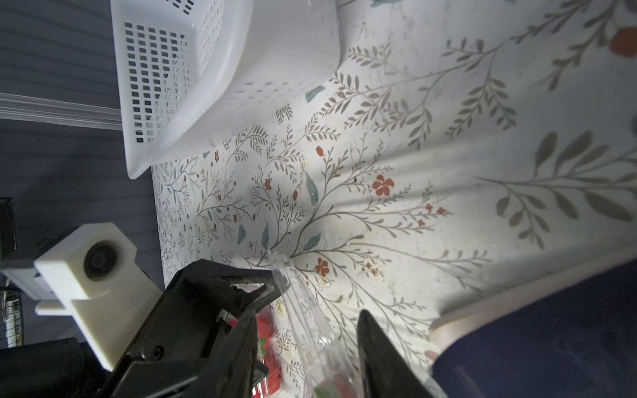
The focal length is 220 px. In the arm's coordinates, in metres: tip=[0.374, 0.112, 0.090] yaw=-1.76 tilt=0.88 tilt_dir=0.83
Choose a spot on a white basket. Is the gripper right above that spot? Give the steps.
White basket: at (215, 61)
Going straight down, the gripper lands at: (396, 270)
Gap right in the picture ≈ -0.023 m
Gap up in the picture ≈ 0.099 m
Picture right, in the arm's axes = (cos(yaw), sin(yaw)) = (cos(-1.76), sin(-1.76)) = (-0.188, -0.982)
Picture up, in the arm's axes = (-sin(yaw), cos(yaw)) = (0.982, -0.188)
Move = gap right × picture right + gap up × picture up = -0.023 × (-0.188, -0.982) + 0.099 × (0.982, -0.188) = (0.102, 0.004) m
Target = tip + move = (0.374, 0.112) + (0.102, 0.004) = (0.476, 0.116) m
Distance to move = √(0.102² + 0.004²) = 0.102 m
Lined up (within 0.02 m)? 0.102 ≥ 0.02, so no
